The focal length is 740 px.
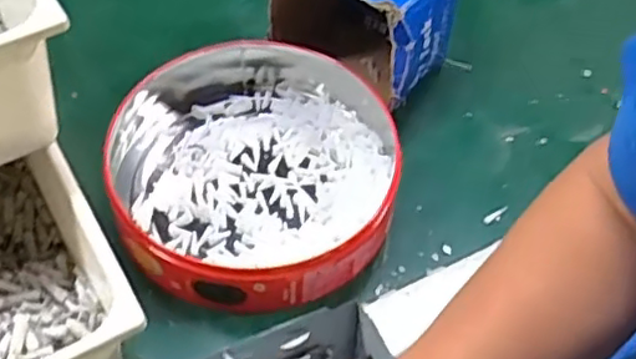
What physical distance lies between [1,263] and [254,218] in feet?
0.670

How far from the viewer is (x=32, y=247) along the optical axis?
59.0 cm

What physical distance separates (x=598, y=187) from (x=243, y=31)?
0.525m

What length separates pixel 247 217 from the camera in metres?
0.633

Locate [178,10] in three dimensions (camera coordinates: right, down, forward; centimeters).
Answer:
(-15.2, -18.4, 80.1)

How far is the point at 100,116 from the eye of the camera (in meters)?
0.722

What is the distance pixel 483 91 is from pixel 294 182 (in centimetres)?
22.2

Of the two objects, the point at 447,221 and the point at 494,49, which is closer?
the point at 447,221

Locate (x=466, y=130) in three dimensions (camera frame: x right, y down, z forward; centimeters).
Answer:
(14.2, -4.7, 71.5)

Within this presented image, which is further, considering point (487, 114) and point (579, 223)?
point (487, 114)

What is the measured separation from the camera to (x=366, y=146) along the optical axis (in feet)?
2.232

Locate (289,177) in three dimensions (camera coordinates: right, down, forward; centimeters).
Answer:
(-2.6, -0.2, 66.1)

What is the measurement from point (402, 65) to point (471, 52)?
143 millimetres

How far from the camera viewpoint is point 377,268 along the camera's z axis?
1.993ft

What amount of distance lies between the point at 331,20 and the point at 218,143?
0.162 m

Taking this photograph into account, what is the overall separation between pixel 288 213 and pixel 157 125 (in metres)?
0.151

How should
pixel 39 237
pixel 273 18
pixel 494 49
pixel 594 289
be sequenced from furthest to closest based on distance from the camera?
1. pixel 494 49
2. pixel 273 18
3. pixel 39 237
4. pixel 594 289

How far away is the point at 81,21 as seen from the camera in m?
0.767

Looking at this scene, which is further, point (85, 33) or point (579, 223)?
point (85, 33)

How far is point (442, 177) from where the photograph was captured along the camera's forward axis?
2.183 feet

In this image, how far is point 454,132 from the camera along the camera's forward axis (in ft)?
2.332

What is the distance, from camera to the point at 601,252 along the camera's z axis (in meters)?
0.325

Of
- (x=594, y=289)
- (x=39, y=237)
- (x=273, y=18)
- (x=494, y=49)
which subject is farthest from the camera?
(x=494, y=49)
